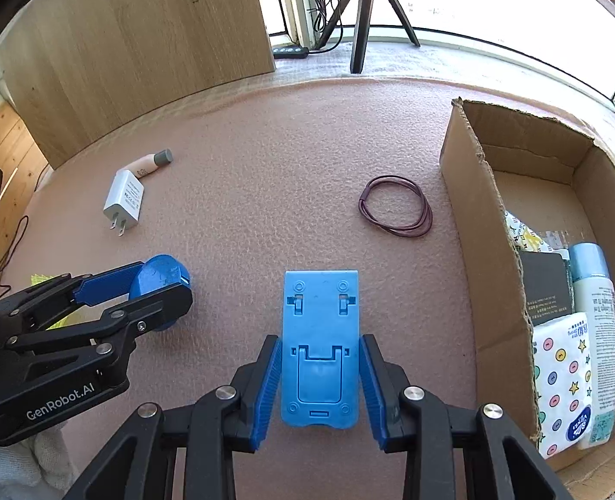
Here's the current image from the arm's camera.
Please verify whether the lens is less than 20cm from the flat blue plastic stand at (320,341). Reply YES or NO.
YES
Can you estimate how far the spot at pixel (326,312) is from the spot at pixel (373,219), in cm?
about 8.2cm
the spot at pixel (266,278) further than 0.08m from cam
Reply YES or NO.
YES
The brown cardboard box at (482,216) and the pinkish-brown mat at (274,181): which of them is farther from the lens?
the pinkish-brown mat
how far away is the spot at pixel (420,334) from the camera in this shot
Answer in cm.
about 13.7cm
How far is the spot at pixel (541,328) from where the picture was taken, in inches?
about 3.5in
